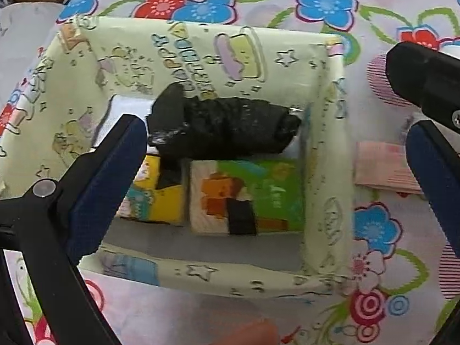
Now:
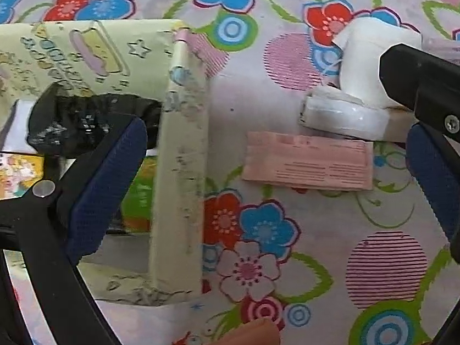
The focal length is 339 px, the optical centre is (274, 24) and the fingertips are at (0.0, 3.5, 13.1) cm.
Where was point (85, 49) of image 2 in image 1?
[227, 53]
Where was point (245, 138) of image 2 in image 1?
[356, 146]
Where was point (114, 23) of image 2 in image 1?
[264, 31]
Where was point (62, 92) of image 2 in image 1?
[183, 93]
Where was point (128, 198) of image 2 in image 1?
[261, 199]
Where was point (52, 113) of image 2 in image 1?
[181, 115]
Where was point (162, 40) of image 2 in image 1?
[312, 52]
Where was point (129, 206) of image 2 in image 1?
[262, 207]
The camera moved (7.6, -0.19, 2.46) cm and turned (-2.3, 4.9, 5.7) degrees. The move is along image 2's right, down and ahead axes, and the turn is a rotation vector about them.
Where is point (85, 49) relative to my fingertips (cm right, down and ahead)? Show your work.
Same point in image 1: (227, 53)
Lens distortion: too large to triangulate
Estimated depth ≈ 20.0 cm
Right of the camera ≈ -12.5 cm
Down from the camera ≈ 1.7 cm
From the fingertips = (right, down, depth) - fingertips = (-12.5, 1.7, 20.0) - (0.0, 3.5, 13.1) = (-12.5, -1.8, 6.9) cm
Between the fingers? no
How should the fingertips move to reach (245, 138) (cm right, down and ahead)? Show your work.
Same point in image 1: (356, 146)
Lens distortion: too large to triangulate
Estimated depth ≈ 24.8 cm
Right of the camera ≈ -2.2 cm
Down from the camera ≈ 8.6 cm
From the fingertips = (right, down, depth) - fingertips = (-2.2, 8.6, 24.8) - (0.0, 3.5, 13.1) = (-2.2, 5.1, 11.7) cm
Between the fingers? no
